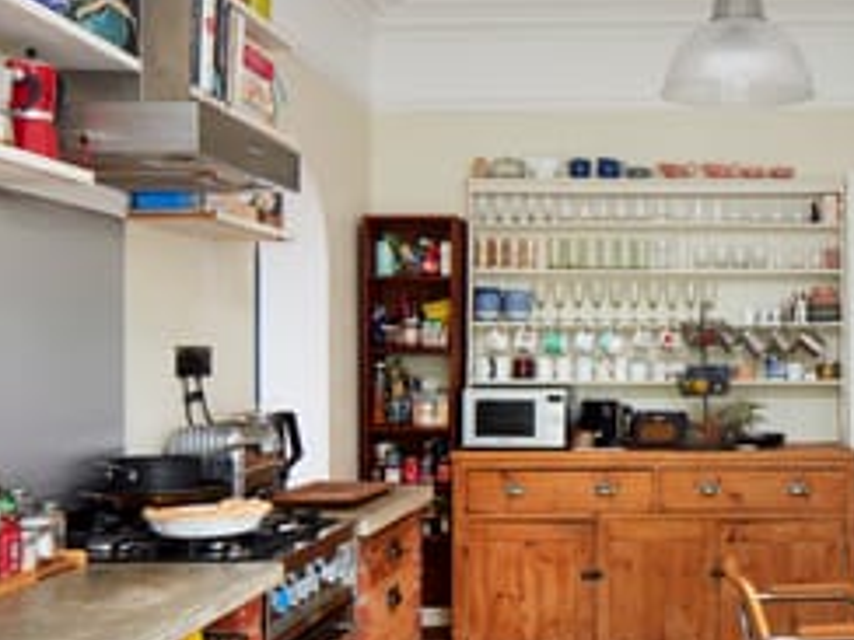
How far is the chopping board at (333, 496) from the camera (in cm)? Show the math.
Edge pixels: (274, 495), (388, 494)
True size ≈ 32.3 cm
Size in pixels = √((388 - 274)² + (495 - 494)²) = 114 px
Focal length ≈ 1290 px
Distance = focal length × true size / size in pixels = 1290 × 32.3 / 114 = 365.5 cm
